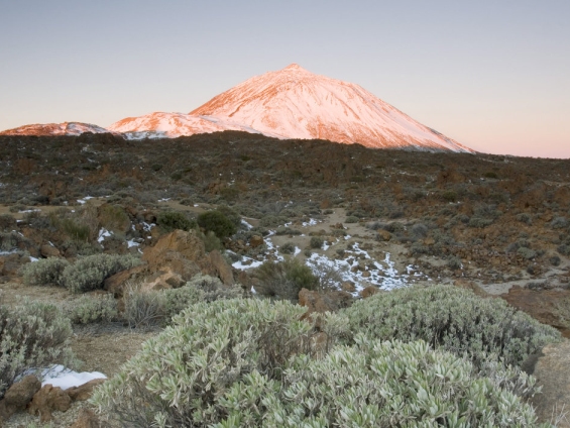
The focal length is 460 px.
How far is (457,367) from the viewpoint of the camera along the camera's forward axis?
1600mm

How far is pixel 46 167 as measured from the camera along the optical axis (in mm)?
25685

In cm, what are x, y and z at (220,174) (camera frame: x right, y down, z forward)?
(-383, -236, 2728)

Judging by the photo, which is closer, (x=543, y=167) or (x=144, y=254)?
(x=144, y=254)

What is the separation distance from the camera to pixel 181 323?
2.35m

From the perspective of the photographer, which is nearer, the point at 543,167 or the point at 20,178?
the point at 20,178

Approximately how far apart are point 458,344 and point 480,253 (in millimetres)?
10114

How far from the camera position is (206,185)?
24264 mm

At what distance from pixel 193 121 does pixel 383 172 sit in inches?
1282

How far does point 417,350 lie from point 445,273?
10.2 m

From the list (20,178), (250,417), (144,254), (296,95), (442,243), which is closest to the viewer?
(250,417)

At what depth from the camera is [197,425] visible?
71.9 inches

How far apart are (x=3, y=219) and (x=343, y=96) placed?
242ft

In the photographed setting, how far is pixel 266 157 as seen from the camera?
3232cm

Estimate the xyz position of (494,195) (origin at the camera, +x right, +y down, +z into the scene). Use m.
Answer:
(8.68, -0.77, 19.00)

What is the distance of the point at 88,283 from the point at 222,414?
4519mm

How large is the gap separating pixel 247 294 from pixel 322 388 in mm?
5079

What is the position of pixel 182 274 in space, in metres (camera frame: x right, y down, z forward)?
(-1.34, 0.78, 6.00)

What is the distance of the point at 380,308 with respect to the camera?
11.4 feet

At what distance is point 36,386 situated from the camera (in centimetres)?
262

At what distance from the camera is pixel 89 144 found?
34111mm

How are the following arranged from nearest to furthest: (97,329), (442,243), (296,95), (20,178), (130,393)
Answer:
(130,393) < (97,329) < (442,243) < (20,178) < (296,95)
